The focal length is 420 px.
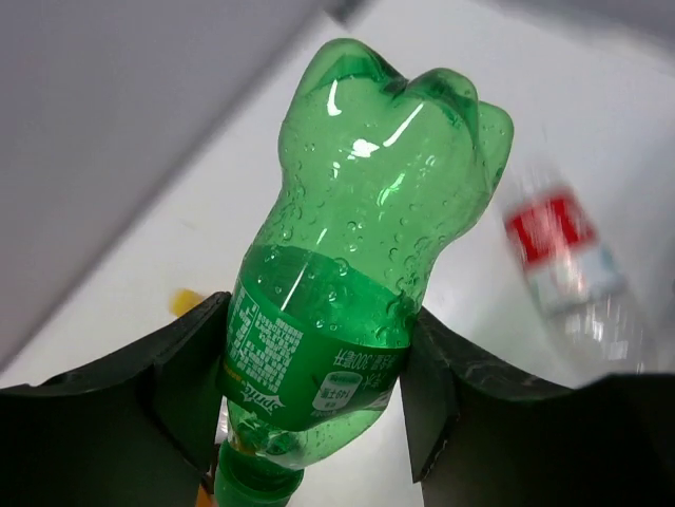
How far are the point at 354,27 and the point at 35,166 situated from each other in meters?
0.427

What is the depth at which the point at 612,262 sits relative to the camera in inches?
13.51

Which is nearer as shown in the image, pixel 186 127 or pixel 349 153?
pixel 349 153

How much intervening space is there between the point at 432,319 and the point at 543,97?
0.443m

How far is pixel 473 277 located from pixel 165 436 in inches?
14.74

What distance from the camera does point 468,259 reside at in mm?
419

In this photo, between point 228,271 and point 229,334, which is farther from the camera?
point 228,271

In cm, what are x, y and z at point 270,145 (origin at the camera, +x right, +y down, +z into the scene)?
(-7.6, -14.5, 53.4)

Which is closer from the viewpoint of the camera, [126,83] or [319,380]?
[319,380]

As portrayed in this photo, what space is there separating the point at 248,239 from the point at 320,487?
27.7cm

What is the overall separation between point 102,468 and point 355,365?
61mm

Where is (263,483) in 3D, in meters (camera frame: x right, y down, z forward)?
(-0.021, 0.072, 0.131)

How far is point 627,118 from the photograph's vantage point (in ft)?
1.384

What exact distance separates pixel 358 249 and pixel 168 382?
0.054 m

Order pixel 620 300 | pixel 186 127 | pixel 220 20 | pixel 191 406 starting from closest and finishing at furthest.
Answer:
pixel 191 406
pixel 620 300
pixel 220 20
pixel 186 127

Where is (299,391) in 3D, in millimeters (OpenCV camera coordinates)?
(-8, 35, 108)

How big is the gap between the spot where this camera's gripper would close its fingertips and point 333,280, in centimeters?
4.5

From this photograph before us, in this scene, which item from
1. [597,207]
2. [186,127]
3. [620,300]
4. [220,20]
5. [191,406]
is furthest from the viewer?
[186,127]

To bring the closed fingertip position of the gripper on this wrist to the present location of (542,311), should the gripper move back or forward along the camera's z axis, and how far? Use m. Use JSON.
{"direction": "forward", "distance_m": 0.200}

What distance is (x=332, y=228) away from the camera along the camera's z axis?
0.353ft

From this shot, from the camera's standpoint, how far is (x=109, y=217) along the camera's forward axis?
1.673ft

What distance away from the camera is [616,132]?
1.380 ft

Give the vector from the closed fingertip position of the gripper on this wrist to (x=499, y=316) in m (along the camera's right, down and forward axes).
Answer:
(0.168, 0.039, 0.244)

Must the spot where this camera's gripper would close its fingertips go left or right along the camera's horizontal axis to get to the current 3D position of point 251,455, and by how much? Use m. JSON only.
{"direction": "left", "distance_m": 0.018}

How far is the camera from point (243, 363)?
0.111 meters

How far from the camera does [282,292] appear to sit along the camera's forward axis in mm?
106

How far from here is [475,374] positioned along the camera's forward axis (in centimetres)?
7.7
